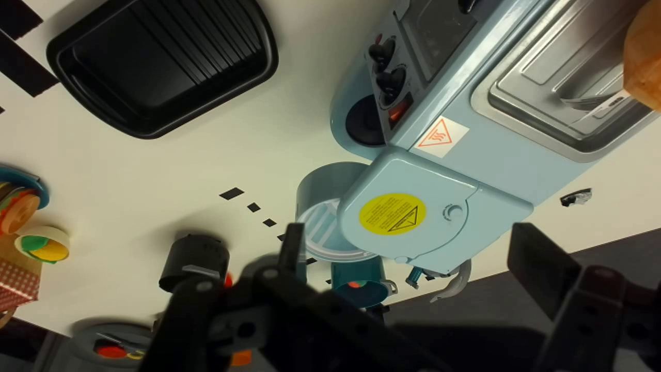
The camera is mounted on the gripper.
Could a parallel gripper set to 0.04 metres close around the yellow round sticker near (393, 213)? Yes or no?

No.

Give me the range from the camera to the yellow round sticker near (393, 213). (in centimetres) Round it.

~37 centimetres.

